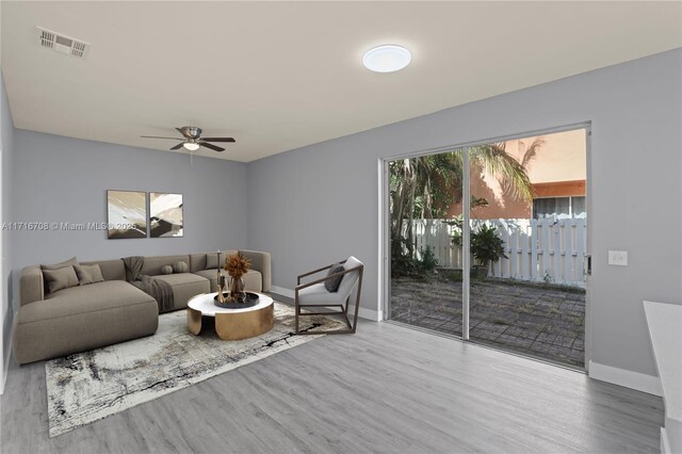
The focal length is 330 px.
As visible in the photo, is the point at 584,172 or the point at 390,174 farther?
the point at 390,174

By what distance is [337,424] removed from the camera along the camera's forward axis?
2197 mm

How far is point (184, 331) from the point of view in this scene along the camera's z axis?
392 cm

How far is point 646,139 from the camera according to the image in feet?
8.50

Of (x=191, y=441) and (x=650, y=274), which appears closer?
(x=191, y=441)

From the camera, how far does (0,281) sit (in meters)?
2.59

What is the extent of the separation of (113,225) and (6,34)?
3.61 meters

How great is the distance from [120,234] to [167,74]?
11.9 ft

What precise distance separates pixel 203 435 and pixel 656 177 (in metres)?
3.75

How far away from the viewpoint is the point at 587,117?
2.87 meters

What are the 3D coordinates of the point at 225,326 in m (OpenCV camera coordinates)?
(-1.27, 1.10, 3.62)

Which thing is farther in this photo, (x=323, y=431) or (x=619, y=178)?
(x=619, y=178)

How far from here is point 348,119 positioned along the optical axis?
418 centimetres

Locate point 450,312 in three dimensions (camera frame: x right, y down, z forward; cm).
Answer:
(131, 103, 396)

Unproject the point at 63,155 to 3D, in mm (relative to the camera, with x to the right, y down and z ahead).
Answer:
(-4123, -1068, 4891)

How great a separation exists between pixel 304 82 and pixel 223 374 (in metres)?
2.72

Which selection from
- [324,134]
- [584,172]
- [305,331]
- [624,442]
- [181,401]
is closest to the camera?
[624,442]

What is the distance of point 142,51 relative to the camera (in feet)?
8.21

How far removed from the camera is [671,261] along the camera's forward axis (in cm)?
249

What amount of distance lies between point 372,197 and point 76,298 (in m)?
3.58

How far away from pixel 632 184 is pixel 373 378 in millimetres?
2647

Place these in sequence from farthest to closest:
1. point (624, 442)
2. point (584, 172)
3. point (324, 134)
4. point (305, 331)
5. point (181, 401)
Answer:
point (324, 134) > point (305, 331) > point (584, 172) > point (181, 401) > point (624, 442)

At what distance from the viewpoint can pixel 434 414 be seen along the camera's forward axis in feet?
7.57
